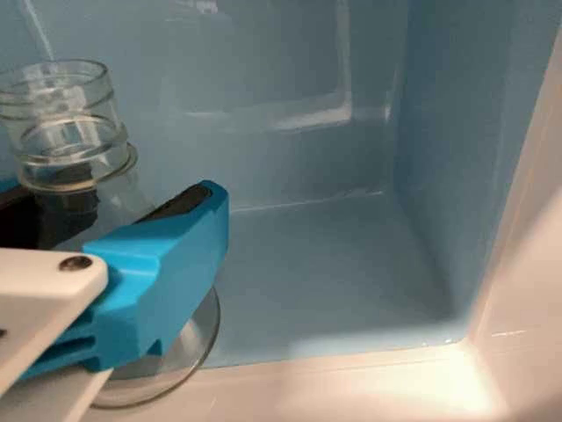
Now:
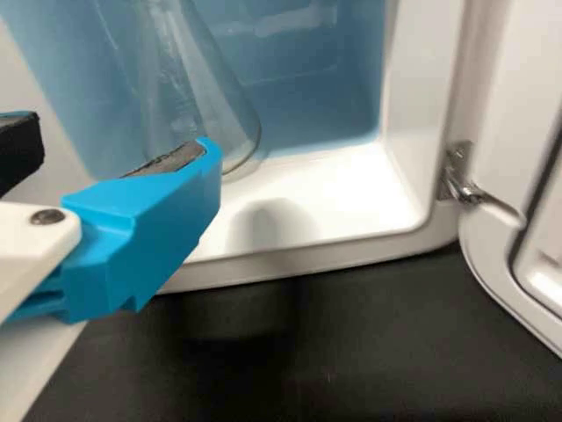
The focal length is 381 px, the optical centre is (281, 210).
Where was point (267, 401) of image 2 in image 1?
out of view
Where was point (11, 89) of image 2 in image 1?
out of view
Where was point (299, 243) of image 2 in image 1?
out of view
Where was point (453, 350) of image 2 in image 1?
out of view
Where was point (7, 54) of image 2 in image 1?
out of view
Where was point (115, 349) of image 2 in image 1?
out of view
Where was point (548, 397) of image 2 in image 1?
out of view
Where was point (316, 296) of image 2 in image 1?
out of view
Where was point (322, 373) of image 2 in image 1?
out of view
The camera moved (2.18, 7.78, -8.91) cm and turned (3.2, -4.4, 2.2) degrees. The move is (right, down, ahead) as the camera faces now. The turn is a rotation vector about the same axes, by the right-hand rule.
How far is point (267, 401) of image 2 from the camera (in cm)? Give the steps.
Match in image 1: out of view, so can't triangulate
Depth ≈ 16.2 cm
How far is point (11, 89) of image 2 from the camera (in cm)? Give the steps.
Match in image 1: out of view, so can't triangulate
Depth ≈ 18.2 cm
